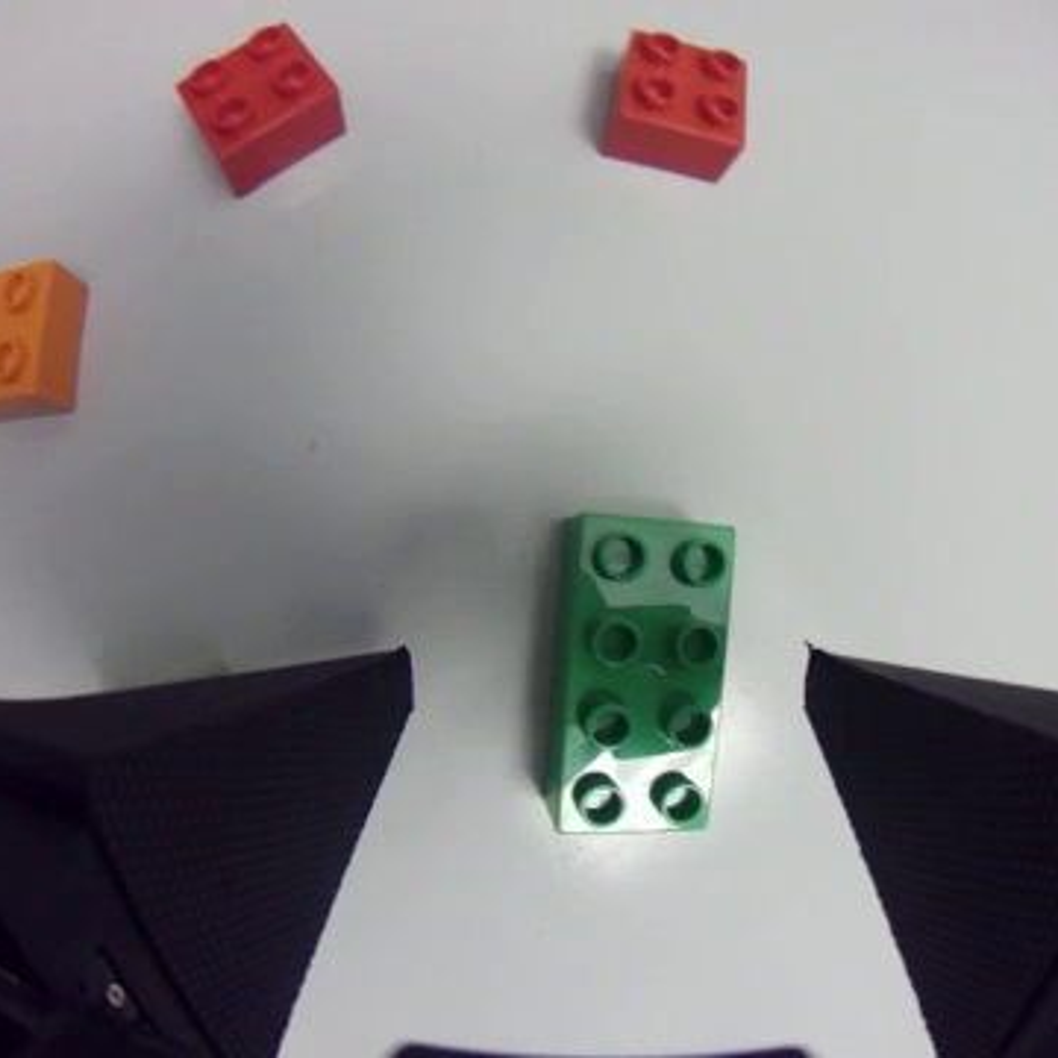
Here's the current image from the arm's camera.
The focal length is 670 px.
[INFO] object width the dark green brick seen at (639, 674): 3 cm
[INFO] distance from camera to the dark green brick seen at (639, 674): 12 cm
